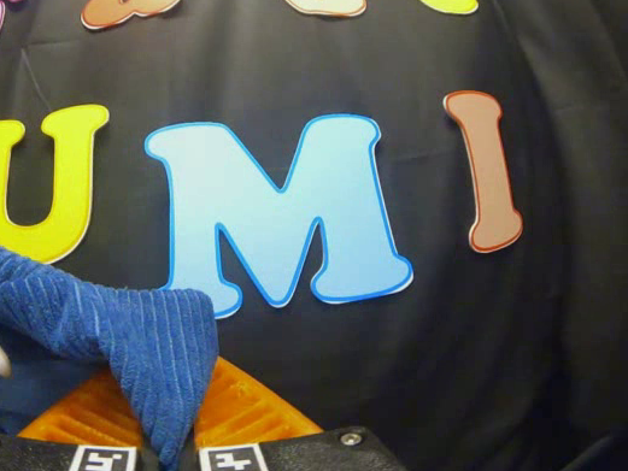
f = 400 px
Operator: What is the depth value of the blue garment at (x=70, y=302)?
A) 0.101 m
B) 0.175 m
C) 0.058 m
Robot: A
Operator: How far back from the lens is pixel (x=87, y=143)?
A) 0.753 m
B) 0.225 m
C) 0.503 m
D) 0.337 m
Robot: C
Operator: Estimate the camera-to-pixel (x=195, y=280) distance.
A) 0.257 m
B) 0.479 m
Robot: B
